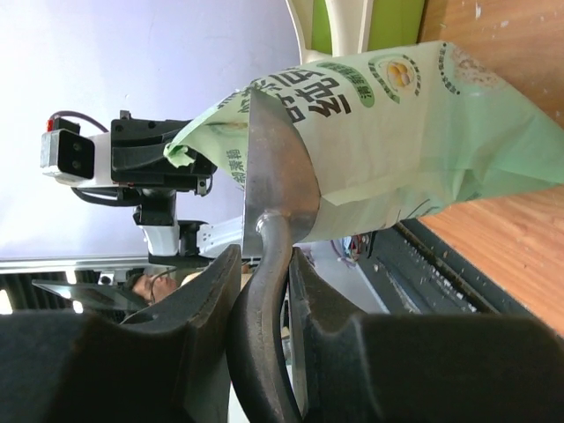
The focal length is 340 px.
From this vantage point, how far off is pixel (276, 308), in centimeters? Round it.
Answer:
About 10 centimeters.
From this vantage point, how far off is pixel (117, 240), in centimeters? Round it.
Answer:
About 93 centimeters.
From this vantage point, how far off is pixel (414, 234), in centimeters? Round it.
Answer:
About 45 centimeters.
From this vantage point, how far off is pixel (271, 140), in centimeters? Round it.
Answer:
About 15 centimeters.
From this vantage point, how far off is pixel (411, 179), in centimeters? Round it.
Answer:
About 19 centimeters.
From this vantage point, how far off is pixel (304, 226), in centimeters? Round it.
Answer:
About 16 centimeters.
